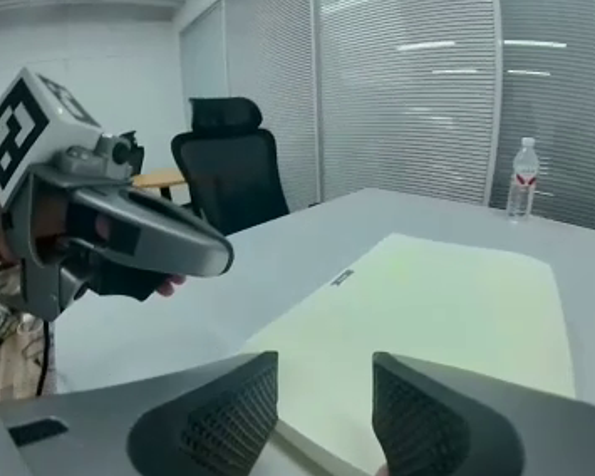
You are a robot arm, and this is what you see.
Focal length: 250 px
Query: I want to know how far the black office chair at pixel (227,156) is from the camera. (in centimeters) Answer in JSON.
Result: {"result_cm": 101.3}
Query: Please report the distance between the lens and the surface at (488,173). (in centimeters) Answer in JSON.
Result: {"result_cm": 98.3}
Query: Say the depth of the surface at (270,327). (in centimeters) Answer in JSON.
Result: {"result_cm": 21.8}
